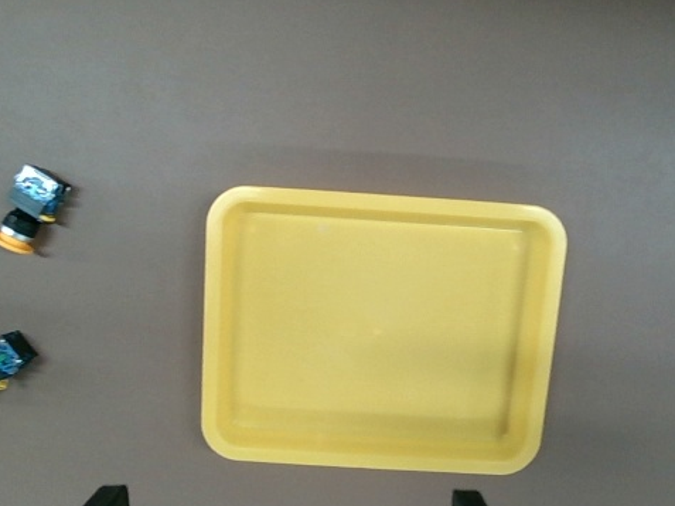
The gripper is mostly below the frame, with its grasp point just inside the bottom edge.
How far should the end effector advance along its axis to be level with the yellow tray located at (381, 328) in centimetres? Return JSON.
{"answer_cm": 38.0}
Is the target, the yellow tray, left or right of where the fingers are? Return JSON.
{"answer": "right"}
